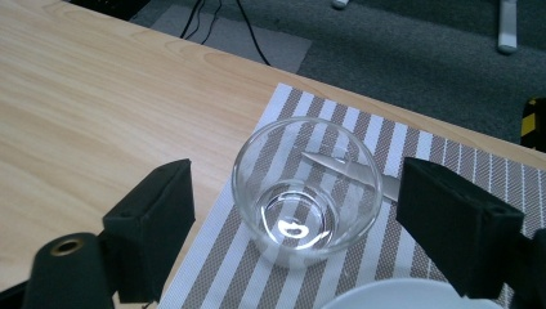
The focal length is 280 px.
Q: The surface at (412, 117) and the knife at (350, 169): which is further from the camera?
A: The surface at (412, 117).
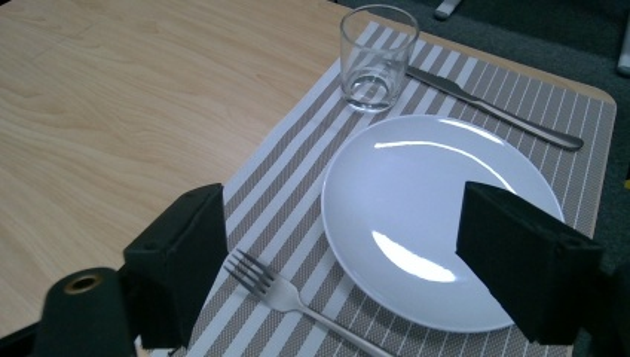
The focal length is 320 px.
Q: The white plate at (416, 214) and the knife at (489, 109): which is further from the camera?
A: The knife.
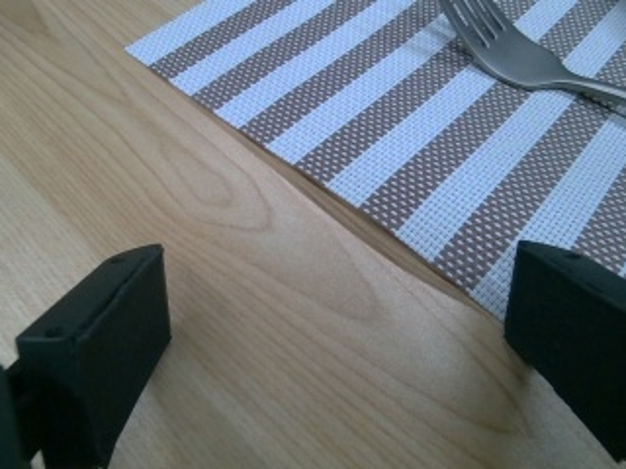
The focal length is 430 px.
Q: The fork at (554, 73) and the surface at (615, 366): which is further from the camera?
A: The fork at (554, 73).
